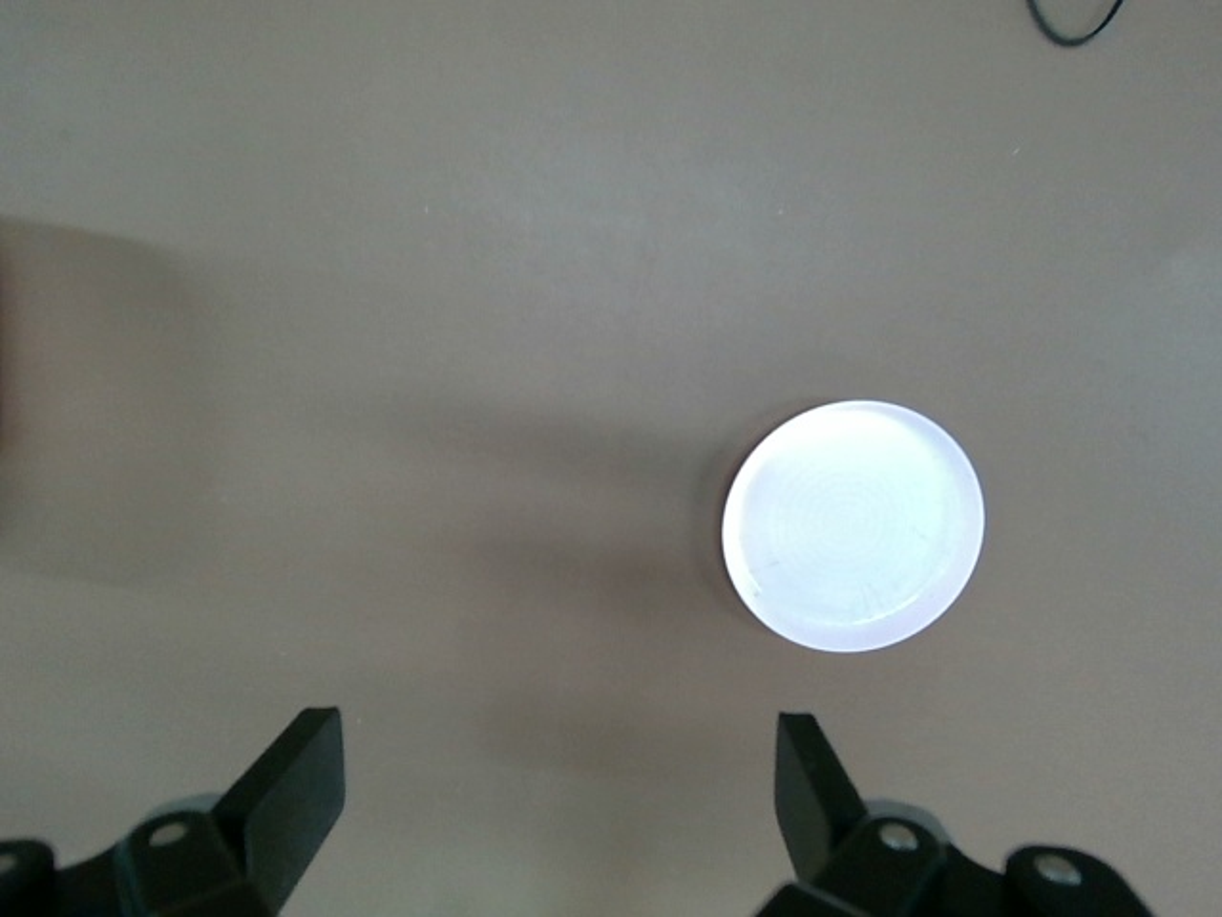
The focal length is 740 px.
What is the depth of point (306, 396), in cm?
52.5
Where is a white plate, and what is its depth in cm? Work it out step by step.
Pixel: (854, 526)
Edges: (722, 527), (984, 527)
Span in the image = 984 - 722 = 262 px
Physical span ~ 18.8 cm
Distance = focal length * physical span / span in the image = 740 * 18.8 / 262 = 53.1 cm
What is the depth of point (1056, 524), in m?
0.537
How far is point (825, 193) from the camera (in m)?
0.495
